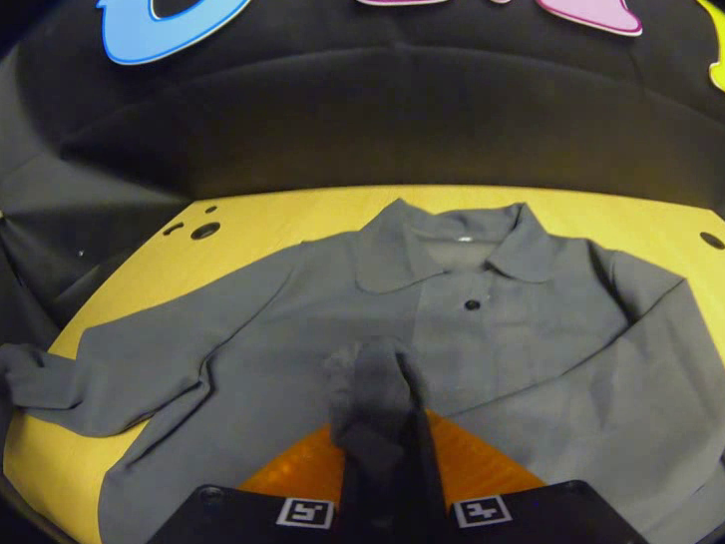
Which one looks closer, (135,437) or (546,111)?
(135,437)

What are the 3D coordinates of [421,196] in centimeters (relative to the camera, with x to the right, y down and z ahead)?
(9.1, -13.5, 48.1)

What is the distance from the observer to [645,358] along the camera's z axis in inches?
6.52

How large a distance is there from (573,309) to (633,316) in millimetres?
63

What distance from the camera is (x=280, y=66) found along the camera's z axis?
0.332 metres

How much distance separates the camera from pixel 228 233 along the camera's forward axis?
480mm

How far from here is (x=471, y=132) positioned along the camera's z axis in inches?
15.49

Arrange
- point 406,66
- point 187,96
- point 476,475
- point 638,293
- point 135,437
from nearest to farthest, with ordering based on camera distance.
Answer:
point 476,475 < point 135,437 < point 638,293 < point 406,66 < point 187,96

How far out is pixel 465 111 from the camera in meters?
0.365

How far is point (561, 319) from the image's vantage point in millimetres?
241

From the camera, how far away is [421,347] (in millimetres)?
244

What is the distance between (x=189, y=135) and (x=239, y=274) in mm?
312

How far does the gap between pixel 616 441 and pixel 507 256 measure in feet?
0.777

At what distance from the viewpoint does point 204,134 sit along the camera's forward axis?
42.8 cm

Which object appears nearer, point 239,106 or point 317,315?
point 317,315

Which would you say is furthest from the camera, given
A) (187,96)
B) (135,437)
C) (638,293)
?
(187,96)

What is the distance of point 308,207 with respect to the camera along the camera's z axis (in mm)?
502

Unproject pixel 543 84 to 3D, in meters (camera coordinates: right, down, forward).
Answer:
(0.230, -0.280, 0.298)

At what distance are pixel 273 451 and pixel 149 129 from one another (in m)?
0.569

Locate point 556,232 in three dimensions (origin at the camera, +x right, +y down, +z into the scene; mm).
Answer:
(252, -61, 359)

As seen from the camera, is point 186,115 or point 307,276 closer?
point 307,276

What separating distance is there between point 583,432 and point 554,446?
0.97 inches

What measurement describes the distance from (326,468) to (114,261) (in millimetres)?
661
